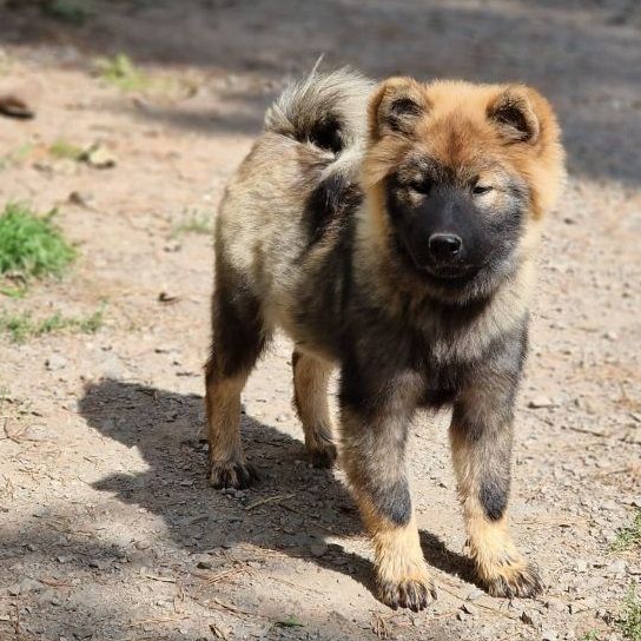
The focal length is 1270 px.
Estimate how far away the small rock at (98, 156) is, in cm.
791.8
